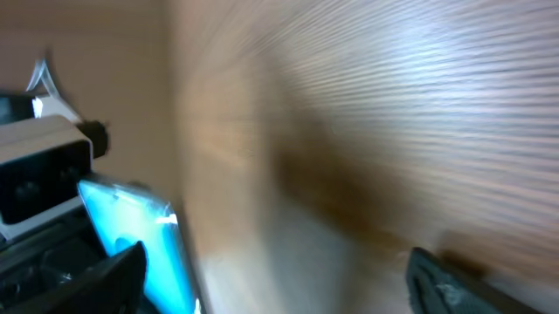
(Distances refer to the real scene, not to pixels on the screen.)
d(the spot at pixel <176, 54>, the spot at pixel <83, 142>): 0.55 m
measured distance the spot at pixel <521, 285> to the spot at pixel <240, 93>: 0.23 m
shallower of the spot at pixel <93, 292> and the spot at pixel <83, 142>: the spot at pixel <93, 292>
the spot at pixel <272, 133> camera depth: 0.21 m
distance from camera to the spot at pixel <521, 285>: 0.08 m
